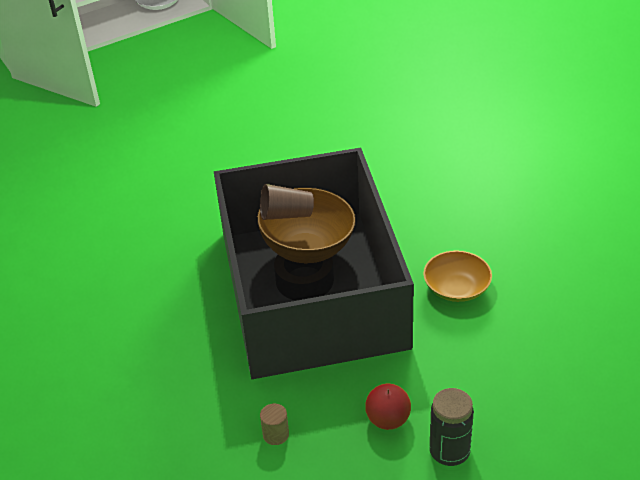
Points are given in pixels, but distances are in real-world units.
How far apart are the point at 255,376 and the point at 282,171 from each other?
0.434m

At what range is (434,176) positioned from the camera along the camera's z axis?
7.212ft

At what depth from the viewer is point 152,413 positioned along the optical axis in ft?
5.759

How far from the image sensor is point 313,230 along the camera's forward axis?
2001 millimetres

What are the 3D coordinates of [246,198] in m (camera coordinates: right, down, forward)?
(-0.149, -0.084, 2.026)

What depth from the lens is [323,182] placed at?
2.038 metres

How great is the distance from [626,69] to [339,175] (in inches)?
34.86

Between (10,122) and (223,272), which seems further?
(10,122)

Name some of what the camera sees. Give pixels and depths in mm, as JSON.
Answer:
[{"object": "bowl", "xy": [457, 275], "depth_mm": 1963}, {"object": "cylinder", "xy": [274, 424], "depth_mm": 1654}]

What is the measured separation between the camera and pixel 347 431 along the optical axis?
1706 millimetres

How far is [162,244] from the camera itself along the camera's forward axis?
6.821 feet

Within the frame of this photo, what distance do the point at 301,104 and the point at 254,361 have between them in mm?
855

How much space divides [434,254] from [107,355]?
67.2 centimetres

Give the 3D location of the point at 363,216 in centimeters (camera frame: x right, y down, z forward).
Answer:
(9.0, -4.9, 206.5)

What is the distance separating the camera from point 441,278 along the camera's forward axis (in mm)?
1959

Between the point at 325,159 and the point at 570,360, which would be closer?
the point at 570,360

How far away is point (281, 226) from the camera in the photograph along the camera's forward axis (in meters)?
1.991

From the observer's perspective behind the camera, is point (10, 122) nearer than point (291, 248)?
No
